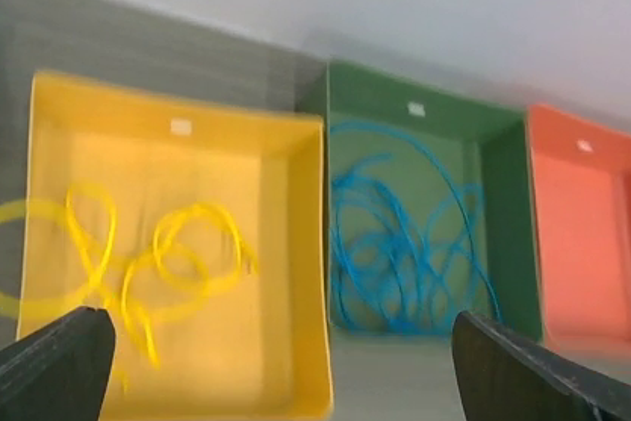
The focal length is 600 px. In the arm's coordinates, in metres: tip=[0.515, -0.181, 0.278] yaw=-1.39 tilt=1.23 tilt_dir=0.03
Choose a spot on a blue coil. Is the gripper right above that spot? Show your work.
Blue coil: at (389, 271)
Going straight down, the gripper lands at: (123, 400)
Offset right in the picture ≈ 0.195 m
Offset up in the picture ≈ 0.104 m
Picture right, in the arm's axes = (cos(yaw), sin(yaw)) = (cos(-1.39), sin(-1.39)) = (0.180, -0.984)
Picture up, in the arm's axes = (-sin(yaw), cos(yaw)) = (0.984, 0.180)
Move = offset right * picture right + offset up * picture up = 0.195 * (0.180, -0.984) + 0.104 * (0.984, 0.180) = (0.137, -0.173) m
Goal = tip + move = (0.515, -0.181) + (0.137, -0.173) = (0.652, -0.354) m
Length of the move = sqrt(0.137^2 + (-0.173)^2) = 0.221 m
Lined up (within 0.02 m)? 0.221 >= 0.02, so no
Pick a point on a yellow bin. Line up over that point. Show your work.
Yellow bin: at (248, 359)
Going straight down, the gripper lands at: (123, 400)
Offset right in the picture ≈ 0.082 m
Offset up in the picture ≈ 0.030 m
Picture right, in the arm's axes = (cos(yaw), sin(yaw)) = (cos(-1.39), sin(-1.39)) = (0.180, -0.984)
Picture up, in the arm's axes = (-sin(yaw), cos(yaw)) = (0.984, 0.180)
Move = offset right * picture right + offset up * picture up = 0.082 * (0.180, -0.984) + 0.030 * (0.984, 0.180) = (0.044, -0.075) m
Goal = tip + move = (0.515, -0.181) + (0.044, -0.075) = (0.559, -0.256) m
Length of the move = sqrt(0.044^2 + (-0.075)^2) = 0.087 m
Lined up already (within 0.02 m)? 0.087 >= 0.02, so no
